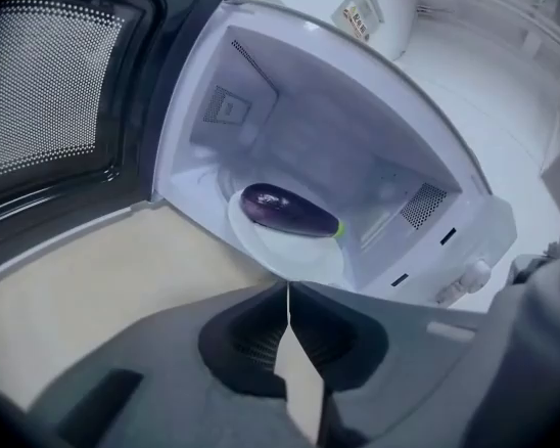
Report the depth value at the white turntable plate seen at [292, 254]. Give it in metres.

approx. 0.150m

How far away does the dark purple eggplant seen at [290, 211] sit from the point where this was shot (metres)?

approx. 0.155m

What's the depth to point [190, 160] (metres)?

approx. 0.177m

